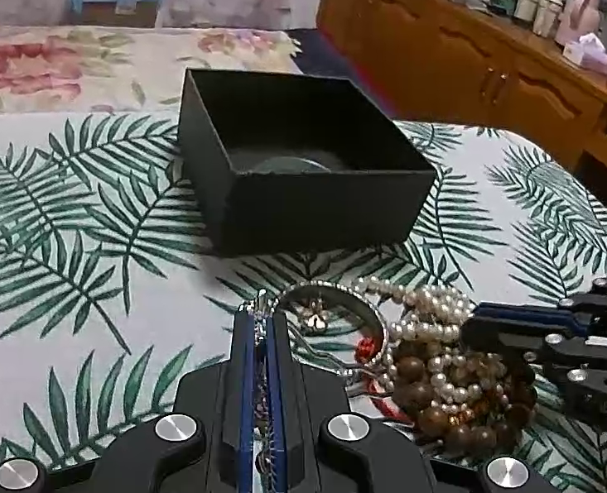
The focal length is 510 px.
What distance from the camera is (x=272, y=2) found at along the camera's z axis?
2136 mm

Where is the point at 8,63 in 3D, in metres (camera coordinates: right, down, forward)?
(-0.689, -0.422, 0.993)

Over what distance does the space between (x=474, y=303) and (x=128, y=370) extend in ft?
0.665

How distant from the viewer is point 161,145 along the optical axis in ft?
1.134

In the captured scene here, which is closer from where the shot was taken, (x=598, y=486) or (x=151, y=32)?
(x=598, y=486)

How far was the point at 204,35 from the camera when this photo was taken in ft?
4.435

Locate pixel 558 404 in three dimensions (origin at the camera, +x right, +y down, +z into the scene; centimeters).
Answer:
(14.4, 9.1, 25.2)

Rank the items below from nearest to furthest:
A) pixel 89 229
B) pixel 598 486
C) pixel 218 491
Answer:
1. pixel 218 491
2. pixel 598 486
3. pixel 89 229

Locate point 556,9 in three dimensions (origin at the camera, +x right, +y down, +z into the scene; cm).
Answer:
(92.6, -81.8, 152.1)

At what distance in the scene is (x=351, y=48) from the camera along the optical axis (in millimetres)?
2132

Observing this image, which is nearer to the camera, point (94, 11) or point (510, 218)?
point (510, 218)

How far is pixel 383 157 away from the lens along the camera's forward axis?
1.116 ft

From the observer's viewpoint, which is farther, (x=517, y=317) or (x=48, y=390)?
(x=517, y=317)

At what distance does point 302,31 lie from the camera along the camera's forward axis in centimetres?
157.2

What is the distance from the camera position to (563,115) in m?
1.308

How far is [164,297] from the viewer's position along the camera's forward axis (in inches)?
9.67

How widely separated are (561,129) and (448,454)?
137.0 cm

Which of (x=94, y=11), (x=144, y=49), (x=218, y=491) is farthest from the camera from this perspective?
(x=94, y=11)

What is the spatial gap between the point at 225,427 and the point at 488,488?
0.045 m

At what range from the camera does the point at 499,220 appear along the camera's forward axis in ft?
1.266

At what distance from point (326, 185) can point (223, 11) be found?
6.881 ft

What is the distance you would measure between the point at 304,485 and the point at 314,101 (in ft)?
1.083
